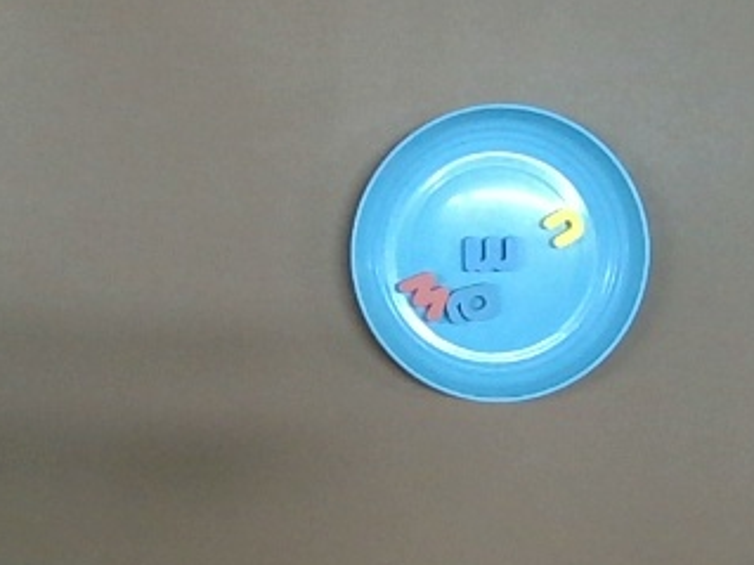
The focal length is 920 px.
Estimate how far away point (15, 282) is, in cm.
63.1
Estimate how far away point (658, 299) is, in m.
0.627
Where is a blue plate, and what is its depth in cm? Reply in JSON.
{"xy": [499, 239], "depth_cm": 62.1}
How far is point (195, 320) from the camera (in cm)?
63.2
